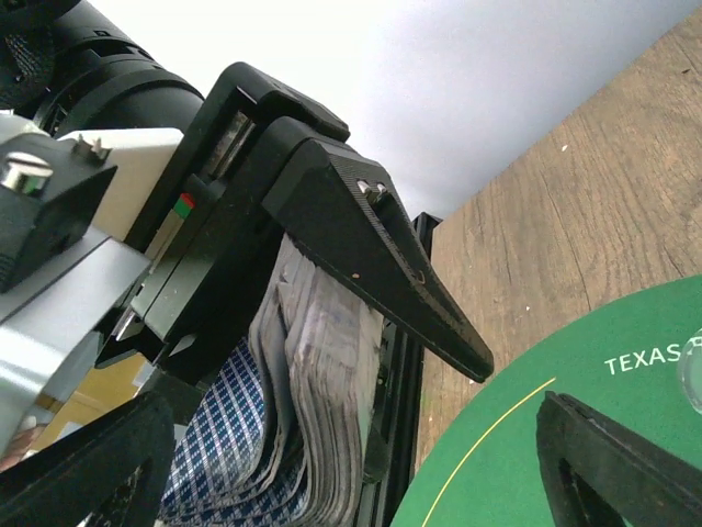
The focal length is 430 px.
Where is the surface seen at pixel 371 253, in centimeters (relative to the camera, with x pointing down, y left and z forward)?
(-0.2, -0.5, 10.3)

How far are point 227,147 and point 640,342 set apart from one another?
10.54 inches

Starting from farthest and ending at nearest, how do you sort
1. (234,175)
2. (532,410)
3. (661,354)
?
(532,410) > (661,354) > (234,175)

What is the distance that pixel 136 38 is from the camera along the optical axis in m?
0.570

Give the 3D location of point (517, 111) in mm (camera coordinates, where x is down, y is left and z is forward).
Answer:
(-194, -215, 543)

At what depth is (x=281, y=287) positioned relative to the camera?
0.089 m

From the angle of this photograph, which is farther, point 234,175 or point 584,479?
point 234,175

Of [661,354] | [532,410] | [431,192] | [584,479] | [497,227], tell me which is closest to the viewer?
[584,479]

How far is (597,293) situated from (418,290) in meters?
0.258

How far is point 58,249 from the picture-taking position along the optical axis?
66mm

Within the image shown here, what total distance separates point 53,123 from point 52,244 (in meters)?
0.091

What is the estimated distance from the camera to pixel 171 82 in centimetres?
13.7

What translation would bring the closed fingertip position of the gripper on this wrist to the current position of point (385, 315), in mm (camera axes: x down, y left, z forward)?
(-21, -8, 14)

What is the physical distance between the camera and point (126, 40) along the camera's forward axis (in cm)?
14.5

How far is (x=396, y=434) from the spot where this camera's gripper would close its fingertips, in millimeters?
357

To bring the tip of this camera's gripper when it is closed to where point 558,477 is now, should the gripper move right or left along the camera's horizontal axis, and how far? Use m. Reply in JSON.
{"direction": "right", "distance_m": 0.040}

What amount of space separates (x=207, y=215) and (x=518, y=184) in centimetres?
44.3

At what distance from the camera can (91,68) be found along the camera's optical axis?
128mm

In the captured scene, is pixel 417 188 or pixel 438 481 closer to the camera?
pixel 438 481

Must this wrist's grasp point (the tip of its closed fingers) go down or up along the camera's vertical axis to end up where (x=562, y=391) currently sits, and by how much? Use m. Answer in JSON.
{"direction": "down", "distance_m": 0.052}

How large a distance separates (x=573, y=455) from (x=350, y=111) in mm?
569

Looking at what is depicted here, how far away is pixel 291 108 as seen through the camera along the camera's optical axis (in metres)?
0.110

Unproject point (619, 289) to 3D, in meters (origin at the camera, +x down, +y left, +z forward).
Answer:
(0.018, -0.187, 0.293)

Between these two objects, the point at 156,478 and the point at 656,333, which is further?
the point at 656,333

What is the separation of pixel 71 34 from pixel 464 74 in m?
0.486

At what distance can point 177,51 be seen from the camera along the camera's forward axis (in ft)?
1.883

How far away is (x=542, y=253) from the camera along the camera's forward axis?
38.4 cm
